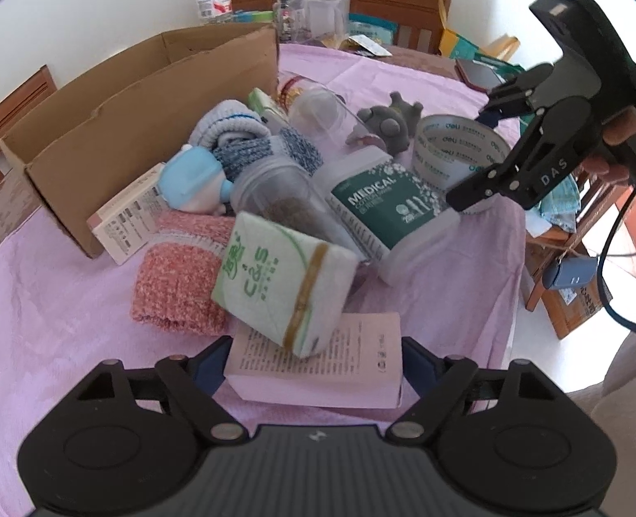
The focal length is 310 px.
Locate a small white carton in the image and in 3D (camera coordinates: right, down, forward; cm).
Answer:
(127, 218), at (-14.1, -3.1, 19.5)

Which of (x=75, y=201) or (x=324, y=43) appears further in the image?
(x=324, y=43)

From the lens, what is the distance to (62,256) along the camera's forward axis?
0.213 metres

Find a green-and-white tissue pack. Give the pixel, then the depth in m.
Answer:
[279, 288], 0.119 m

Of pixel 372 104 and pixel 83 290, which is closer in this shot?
pixel 83 290

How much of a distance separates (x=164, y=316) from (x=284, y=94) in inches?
10.16

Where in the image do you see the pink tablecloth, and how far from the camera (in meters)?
[57, 313], 0.178 meters

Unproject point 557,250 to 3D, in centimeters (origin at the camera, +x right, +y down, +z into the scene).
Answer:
(74.4, -3.3, 74.1)

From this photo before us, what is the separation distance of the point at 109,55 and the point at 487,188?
0.618 meters

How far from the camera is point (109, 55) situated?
14.42 inches

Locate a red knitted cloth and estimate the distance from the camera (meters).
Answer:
(172, 280), 0.159 meters

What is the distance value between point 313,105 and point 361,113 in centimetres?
4.6

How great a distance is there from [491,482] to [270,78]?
386 mm

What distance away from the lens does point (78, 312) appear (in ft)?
0.587

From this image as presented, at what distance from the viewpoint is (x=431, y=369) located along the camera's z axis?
10.5cm

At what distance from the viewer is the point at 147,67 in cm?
34.4

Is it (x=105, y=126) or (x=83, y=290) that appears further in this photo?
(x=83, y=290)

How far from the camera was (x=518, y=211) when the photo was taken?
228mm

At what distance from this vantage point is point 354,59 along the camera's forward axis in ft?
1.457

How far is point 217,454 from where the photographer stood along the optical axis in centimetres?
4.9

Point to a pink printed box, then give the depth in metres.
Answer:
[320,374], 0.118 metres

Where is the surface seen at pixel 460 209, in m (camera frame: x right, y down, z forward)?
(0.102, -0.036, 0.202)
